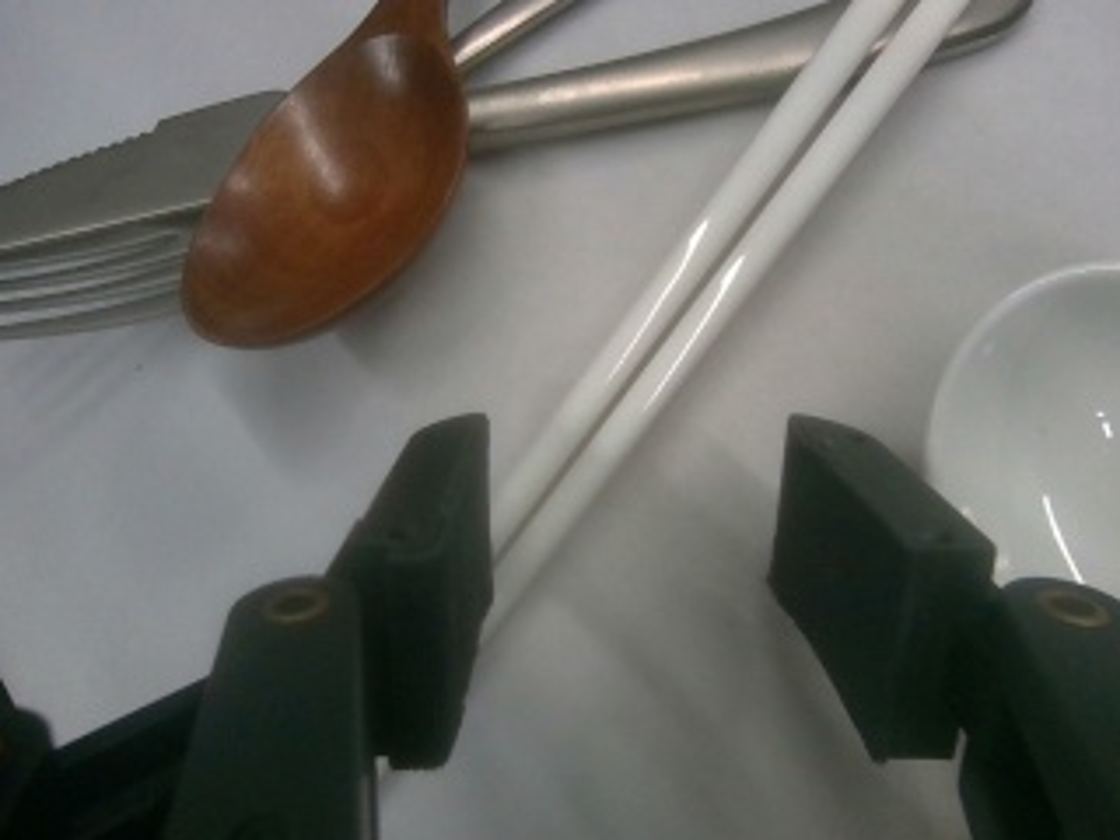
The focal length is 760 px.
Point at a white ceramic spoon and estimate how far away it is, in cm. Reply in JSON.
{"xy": [1118, 435], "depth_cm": 10.2}
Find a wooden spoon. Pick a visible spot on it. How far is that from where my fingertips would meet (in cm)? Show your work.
Where the fingertips would meet: at (626, 465), depth ≈ 11.2 cm
Wooden spoon: at (334, 194), depth ≈ 11.9 cm
Forward = object depth - fingertip depth = 11.9 - 11.2 = 0.7 cm
Right of the fingertips ≈ -4.5 cm
Down from the fingertips ≈ -4.2 cm
Total distance = √(forward² + right² + down²) = √(0.7² + (-4.5)² + (-4.2)²) = 6.2 cm
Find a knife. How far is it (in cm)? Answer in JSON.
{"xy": [50, 187], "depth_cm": 14.8}
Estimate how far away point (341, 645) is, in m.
0.06
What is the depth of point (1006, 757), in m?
0.06
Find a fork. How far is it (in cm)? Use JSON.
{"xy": [50, 295], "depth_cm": 14.6}
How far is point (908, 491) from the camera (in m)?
0.08
